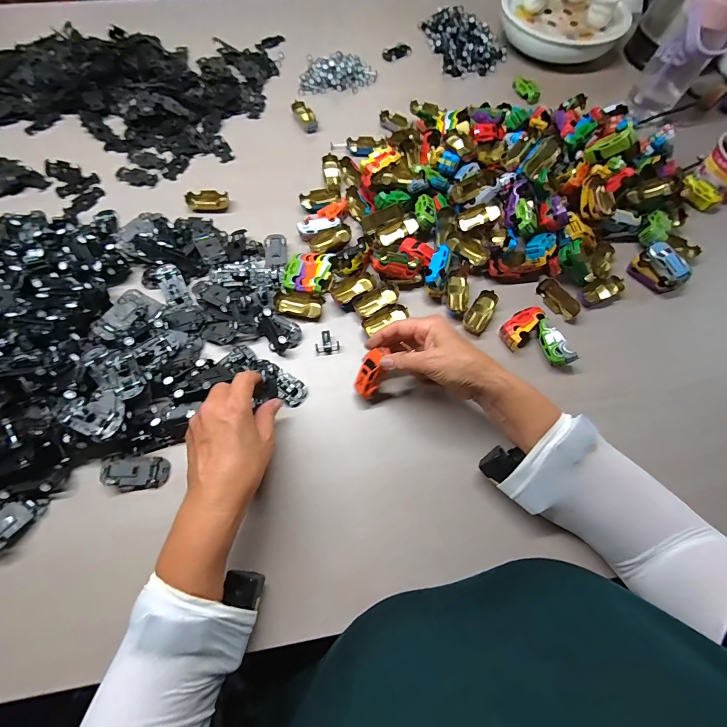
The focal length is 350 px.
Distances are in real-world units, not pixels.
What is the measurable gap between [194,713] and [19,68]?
3.312 ft

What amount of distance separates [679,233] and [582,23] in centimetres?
51.5

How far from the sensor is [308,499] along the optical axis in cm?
40.6

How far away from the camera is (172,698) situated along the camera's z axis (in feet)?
0.833

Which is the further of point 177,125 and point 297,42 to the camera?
point 297,42

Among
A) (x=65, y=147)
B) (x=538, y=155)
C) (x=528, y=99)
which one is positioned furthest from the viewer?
(x=528, y=99)

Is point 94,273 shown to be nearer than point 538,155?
Yes

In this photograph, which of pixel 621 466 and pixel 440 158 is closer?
pixel 621 466

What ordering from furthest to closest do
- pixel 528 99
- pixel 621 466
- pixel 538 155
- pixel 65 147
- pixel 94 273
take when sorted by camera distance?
pixel 528 99
pixel 65 147
pixel 538 155
pixel 94 273
pixel 621 466

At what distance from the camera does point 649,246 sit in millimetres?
516

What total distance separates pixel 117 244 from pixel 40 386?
0.228 meters

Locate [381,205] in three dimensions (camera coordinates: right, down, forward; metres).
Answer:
(0.027, -0.236, 0.527)

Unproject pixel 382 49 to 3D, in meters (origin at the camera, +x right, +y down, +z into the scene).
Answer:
(0.039, -0.646, 0.723)

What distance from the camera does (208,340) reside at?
0.456m

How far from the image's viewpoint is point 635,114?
0.674 metres

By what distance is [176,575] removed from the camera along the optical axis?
0.275 metres

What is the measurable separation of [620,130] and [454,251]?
0.303 meters

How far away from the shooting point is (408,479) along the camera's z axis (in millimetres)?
424

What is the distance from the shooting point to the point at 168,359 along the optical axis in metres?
0.420

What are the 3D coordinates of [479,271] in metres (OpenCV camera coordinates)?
(0.171, -0.136, 0.520)

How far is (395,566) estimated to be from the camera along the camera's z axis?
388 mm

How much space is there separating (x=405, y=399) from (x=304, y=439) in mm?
133

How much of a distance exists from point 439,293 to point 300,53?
627mm
